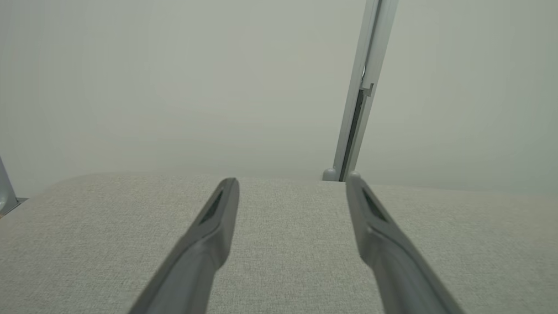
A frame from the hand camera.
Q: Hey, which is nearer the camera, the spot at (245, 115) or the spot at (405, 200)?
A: the spot at (405, 200)
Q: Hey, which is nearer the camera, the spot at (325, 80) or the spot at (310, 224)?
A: the spot at (310, 224)
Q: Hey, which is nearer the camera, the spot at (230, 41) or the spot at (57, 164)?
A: the spot at (230, 41)
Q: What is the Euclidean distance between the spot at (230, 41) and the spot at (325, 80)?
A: 259 mm
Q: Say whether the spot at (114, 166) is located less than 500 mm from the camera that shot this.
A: no
